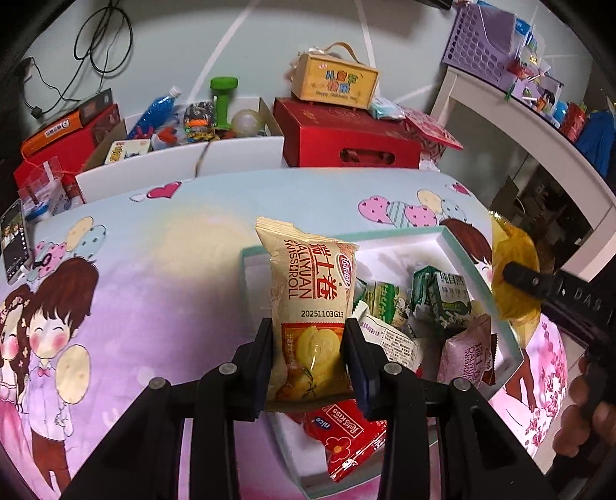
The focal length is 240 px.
Query: Who's closer to the camera, the point at (149, 101) or the point at (146, 382)?
Result: Between the point at (149, 101) and the point at (146, 382), the lens is nearest to the point at (146, 382).
Query: Who's closer to the camera, the point at (384, 257) or the point at (197, 131)?
Result: Between the point at (384, 257) and the point at (197, 131), the lens is nearest to the point at (384, 257).
Query: Who's closer to the camera, the point at (317, 264) or the point at (134, 149)?
Result: Between the point at (317, 264) and the point at (134, 149), the lens is nearest to the point at (317, 264).
